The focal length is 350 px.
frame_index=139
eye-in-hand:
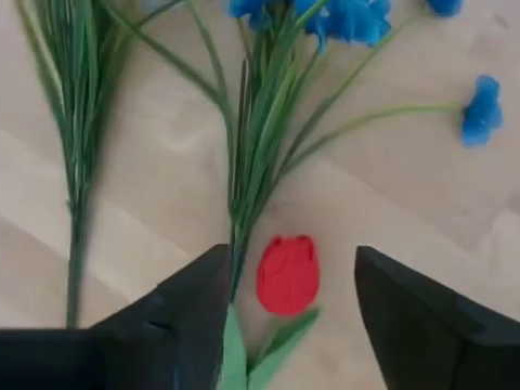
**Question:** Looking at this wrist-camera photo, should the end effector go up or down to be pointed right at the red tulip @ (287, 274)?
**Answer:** down

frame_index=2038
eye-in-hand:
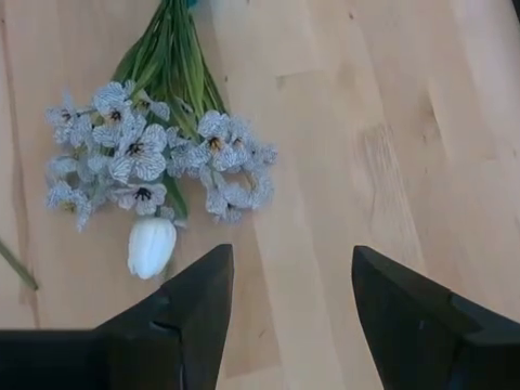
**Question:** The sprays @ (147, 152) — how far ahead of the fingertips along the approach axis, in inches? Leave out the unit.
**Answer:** 5.0

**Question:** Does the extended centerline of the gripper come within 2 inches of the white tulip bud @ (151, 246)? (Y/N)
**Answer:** N

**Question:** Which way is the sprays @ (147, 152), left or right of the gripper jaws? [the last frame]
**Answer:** left

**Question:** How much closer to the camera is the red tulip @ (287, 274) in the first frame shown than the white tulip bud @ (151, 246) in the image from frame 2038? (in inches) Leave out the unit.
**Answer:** 2.6

